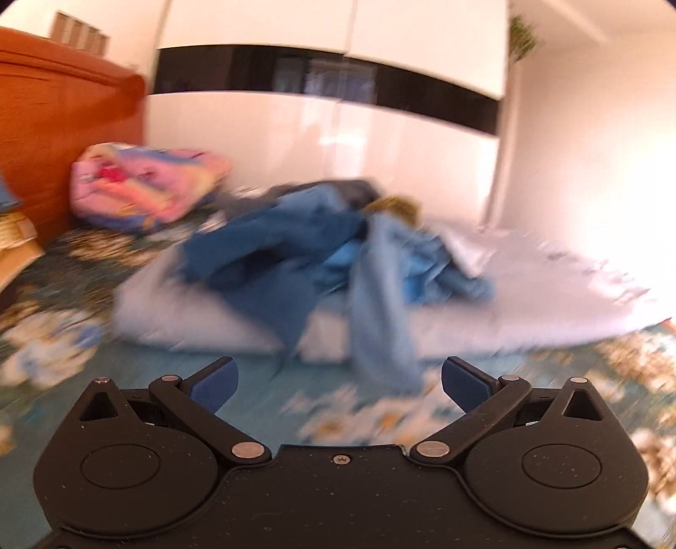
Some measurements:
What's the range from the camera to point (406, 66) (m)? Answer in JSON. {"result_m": 1.450}
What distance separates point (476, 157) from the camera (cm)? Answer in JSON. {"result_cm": 172.9}
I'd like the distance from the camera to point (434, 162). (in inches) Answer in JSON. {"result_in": 67.0}
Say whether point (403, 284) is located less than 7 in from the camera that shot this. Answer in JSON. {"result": false}
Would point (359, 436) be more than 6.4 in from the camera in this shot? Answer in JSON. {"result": true}
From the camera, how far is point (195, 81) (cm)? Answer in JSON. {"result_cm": 130.4}
